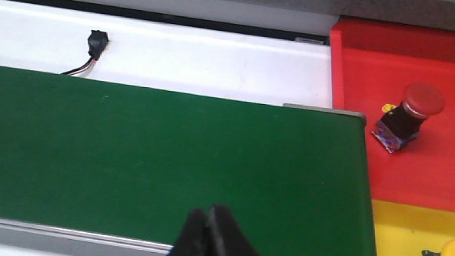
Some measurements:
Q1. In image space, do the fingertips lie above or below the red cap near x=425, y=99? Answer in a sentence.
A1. In the photo, the fingertips are below the red cap near x=425, y=99.

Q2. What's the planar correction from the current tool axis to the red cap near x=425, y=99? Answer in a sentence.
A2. Go 205 mm right and 24 mm down.

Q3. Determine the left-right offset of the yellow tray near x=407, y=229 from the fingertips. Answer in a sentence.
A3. My estimate is 192 mm right.

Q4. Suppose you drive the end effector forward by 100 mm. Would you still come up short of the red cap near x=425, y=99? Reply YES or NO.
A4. YES

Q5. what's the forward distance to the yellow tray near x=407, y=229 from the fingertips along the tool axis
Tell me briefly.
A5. Looks like 210 mm.

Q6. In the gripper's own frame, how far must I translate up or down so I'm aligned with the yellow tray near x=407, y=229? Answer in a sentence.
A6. It's 143 mm down.

